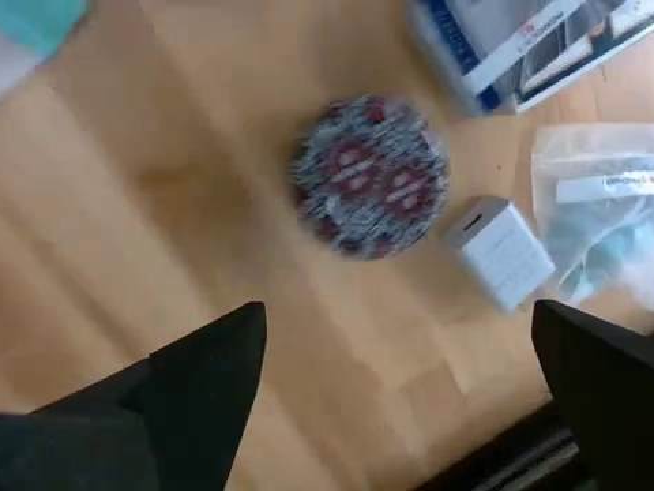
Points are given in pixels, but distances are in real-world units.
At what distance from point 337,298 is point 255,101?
9.5 cm

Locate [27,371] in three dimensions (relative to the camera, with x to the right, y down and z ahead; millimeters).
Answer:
(-123, 52, 192)

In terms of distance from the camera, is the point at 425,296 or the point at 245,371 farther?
the point at 425,296

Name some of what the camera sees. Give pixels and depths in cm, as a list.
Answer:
- label (594, 188): 21.7 cm

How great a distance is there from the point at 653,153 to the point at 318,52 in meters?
0.186

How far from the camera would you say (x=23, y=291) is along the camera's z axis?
0.597ft

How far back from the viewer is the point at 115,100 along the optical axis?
0.169m

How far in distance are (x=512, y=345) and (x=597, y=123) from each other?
0.417 feet

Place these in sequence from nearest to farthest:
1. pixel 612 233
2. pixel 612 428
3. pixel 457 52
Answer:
pixel 612 428, pixel 457 52, pixel 612 233

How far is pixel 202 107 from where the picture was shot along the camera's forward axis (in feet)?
0.574

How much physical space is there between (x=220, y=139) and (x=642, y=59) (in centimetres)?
21.0

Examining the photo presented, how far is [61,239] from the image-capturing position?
0.179m

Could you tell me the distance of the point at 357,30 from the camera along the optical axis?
177 millimetres

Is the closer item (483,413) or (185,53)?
(185,53)

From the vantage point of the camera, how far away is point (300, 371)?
0.219 metres

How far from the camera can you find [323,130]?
0.164 metres

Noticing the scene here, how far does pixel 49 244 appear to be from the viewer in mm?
179

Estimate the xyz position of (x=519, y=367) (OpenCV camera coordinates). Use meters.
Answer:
(0.113, 0.071, 0.249)
